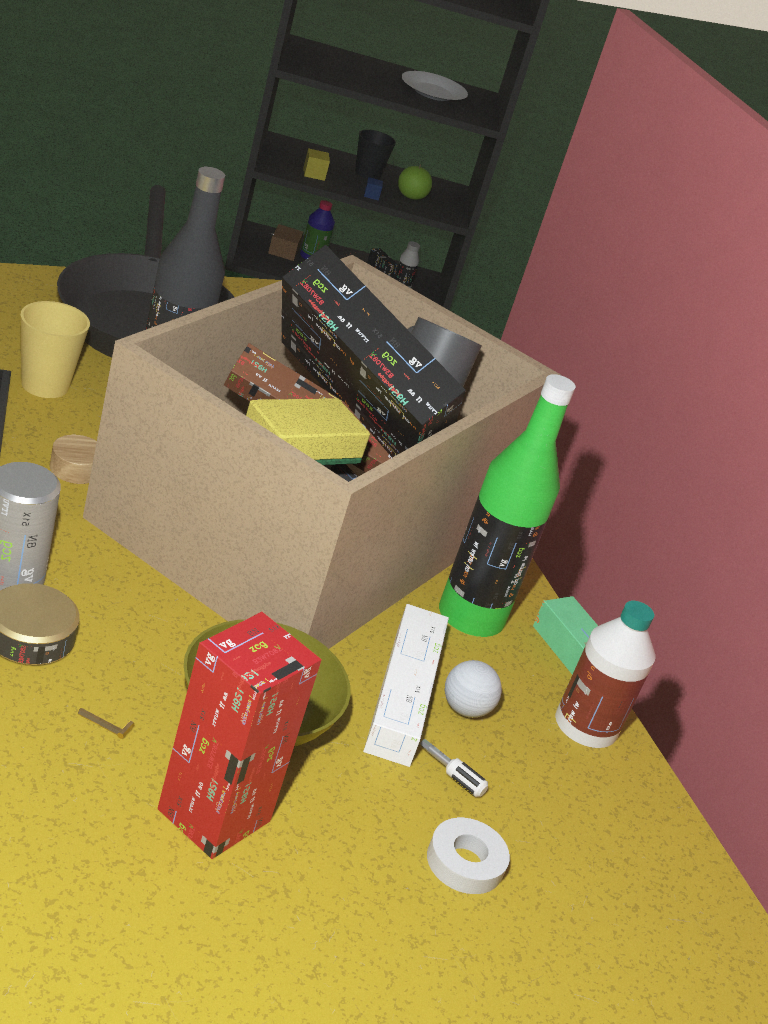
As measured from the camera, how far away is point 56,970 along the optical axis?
3.732 ft

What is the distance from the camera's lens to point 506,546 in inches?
60.54

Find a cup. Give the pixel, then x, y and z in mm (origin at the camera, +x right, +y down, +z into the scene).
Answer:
(50, 346), at (-381, -189, 1707)

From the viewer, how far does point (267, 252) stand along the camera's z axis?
3707 mm

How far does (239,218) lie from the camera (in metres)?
3.534

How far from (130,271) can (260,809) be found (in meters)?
0.956

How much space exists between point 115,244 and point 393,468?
2323 millimetres

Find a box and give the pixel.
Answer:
(237, 732)

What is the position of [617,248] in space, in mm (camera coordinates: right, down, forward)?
(327, -369, 2097)

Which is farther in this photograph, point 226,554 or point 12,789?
point 226,554

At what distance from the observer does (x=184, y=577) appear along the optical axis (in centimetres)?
153.4

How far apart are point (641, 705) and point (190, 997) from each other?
3.417 feet

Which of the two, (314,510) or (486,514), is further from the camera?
(486,514)

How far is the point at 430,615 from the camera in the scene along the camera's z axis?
155.1 centimetres

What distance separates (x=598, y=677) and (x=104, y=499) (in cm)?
54.1

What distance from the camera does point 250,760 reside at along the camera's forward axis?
1211 millimetres

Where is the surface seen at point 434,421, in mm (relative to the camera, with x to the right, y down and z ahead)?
(50, -89, 1470)

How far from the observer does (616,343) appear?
2.101 m

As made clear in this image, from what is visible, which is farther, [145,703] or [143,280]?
[143,280]
